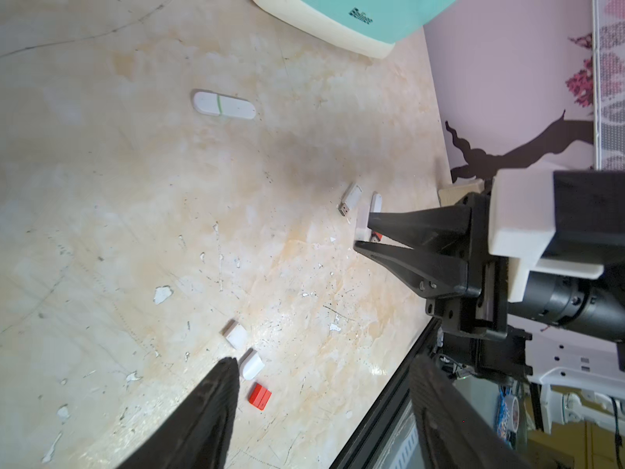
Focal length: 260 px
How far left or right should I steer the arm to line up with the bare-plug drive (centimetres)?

4.2 cm to the right

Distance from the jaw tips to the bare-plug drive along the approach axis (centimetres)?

approximately 28.3 cm

